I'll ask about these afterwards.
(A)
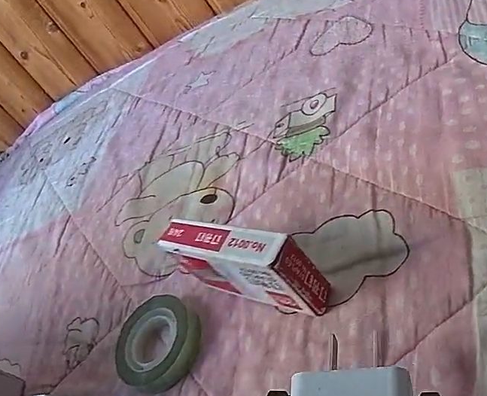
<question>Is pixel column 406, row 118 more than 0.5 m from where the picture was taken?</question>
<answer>No</answer>
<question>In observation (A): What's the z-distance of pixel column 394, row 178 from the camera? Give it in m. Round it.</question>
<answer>0.20</answer>
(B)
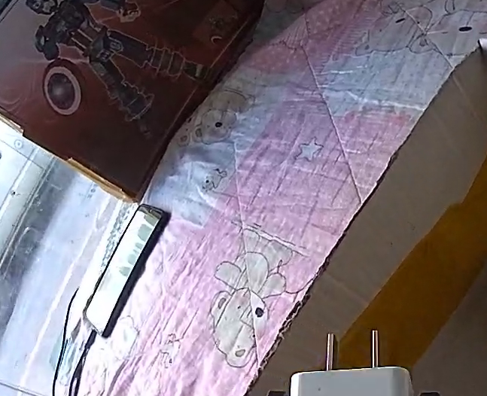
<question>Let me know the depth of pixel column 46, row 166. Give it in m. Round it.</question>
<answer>4.09</answer>
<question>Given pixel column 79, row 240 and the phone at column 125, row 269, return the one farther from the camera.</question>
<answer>pixel column 79, row 240</answer>
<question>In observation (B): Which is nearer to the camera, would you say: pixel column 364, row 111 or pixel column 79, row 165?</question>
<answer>pixel column 364, row 111</answer>
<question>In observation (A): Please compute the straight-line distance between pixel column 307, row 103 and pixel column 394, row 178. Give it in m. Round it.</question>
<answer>0.09</answer>
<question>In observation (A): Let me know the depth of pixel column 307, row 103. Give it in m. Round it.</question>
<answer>0.28</answer>
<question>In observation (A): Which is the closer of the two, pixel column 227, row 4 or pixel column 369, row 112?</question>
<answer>pixel column 369, row 112</answer>
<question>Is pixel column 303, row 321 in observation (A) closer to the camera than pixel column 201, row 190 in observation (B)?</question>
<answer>Yes</answer>
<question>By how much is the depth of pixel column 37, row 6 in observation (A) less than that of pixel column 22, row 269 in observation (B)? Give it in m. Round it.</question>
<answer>3.53</answer>
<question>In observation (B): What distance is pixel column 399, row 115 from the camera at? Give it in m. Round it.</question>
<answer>0.38</answer>
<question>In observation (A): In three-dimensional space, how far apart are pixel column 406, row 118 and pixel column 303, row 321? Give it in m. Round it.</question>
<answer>0.12</answer>
